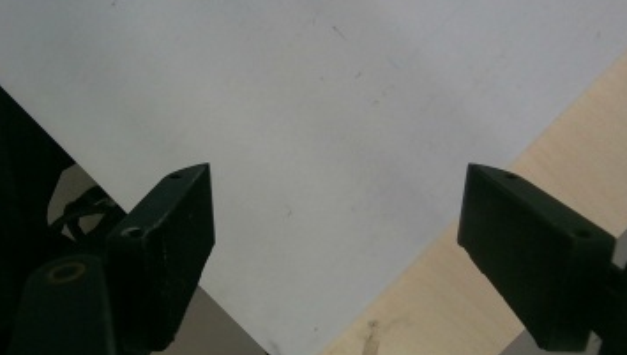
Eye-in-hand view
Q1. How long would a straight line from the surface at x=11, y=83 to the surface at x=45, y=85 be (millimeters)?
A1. 30 millimeters

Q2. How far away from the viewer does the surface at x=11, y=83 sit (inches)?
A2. 12.7 inches

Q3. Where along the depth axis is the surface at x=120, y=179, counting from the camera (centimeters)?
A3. 32.5 centimeters

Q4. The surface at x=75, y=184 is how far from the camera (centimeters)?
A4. 95.4 centimeters

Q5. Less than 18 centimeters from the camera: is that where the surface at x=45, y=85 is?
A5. no

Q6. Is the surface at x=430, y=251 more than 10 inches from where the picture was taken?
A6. yes

